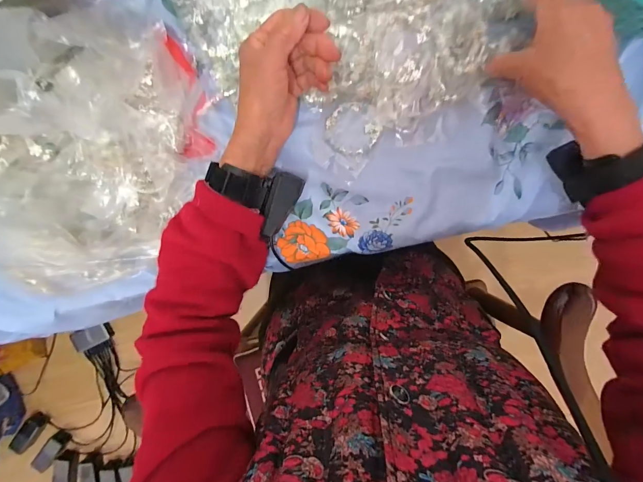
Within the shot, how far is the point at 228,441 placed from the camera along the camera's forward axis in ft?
0.922

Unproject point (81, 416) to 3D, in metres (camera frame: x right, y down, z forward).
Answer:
(-0.919, 0.670, 1.205)

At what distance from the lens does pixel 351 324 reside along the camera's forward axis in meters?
0.362

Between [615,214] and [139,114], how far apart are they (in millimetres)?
443

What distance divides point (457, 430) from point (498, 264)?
102.9 cm

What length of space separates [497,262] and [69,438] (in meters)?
1.696

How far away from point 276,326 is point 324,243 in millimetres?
223

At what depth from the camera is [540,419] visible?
0.217 m

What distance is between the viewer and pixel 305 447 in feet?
0.684

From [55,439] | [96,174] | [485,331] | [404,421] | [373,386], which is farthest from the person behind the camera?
[55,439]

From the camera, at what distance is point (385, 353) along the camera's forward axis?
287 millimetres

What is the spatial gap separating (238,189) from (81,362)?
129.2 centimetres

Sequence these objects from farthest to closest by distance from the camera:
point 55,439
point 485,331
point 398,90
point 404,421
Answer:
point 55,439 > point 485,331 > point 398,90 > point 404,421

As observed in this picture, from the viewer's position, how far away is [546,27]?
0.864 feet

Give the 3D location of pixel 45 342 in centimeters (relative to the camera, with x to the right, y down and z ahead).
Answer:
(-97.7, 35.9, 111.8)

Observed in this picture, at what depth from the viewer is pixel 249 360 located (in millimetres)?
642

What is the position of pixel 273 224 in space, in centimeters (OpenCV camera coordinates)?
(-5.2, -1.7, 33.8)

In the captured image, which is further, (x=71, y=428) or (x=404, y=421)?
(x=71, y=428)

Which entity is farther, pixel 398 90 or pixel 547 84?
pixel 398 90

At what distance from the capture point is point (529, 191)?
0.351 meters

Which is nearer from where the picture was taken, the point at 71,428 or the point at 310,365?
the point at 310,365

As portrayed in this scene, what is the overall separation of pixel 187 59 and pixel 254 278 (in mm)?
254

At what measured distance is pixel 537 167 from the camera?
34.7 centimetres
